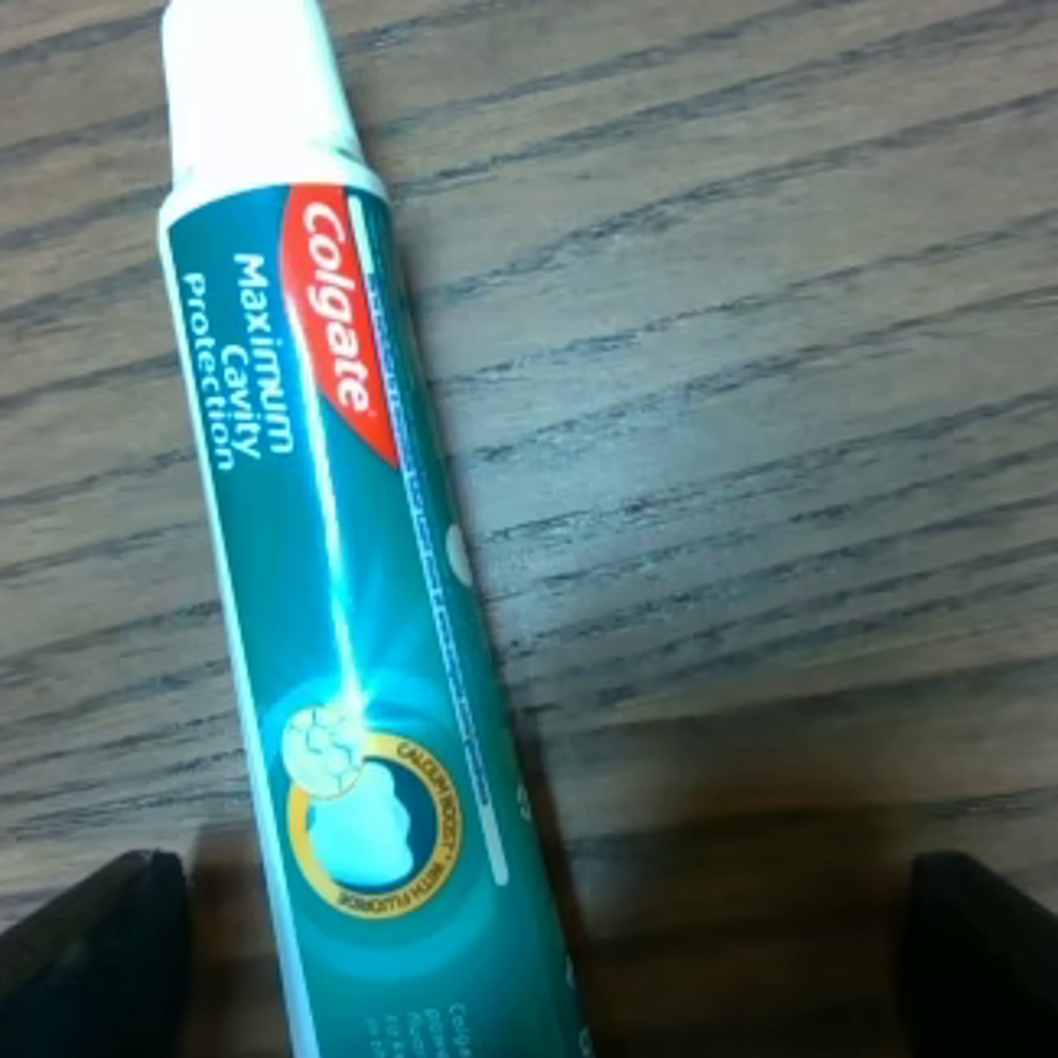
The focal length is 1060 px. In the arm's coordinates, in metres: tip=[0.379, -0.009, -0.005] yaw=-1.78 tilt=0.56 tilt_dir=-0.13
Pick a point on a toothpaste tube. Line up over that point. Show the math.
Toothpaste tube: at (431, 1004)
Spot straight below the gripper: (525, 917)
Gap right in the picture ≈ -0.007 m
Gap up in the picture ≈ -0.005 m
Picture right, in the arm's axes = (cos(yaw), sin(yaw)) = (cos(-1.78), sin(-1.78)) = (-0.208, -0.978)
Picture up, in the arm's axes = (-sin(yaw), cos(yaw)) = (0.978, -0.208)
Move = gap right · picture right + gap up · picture up = -0.007 · (-0.208, -0.978) + (-0.005) · (0.978, -0.208) = (-0.003, 0.008) m
Target = tip + move = (0.379, -0.009) + (-0.003, 0.008) = (0.376, -0.001) m
Distance to move = √((-0.003)² + 0.008²) = 0.009 m
Lined up before moving (within 0.02 m)? 0.009 < 0.02, so yes
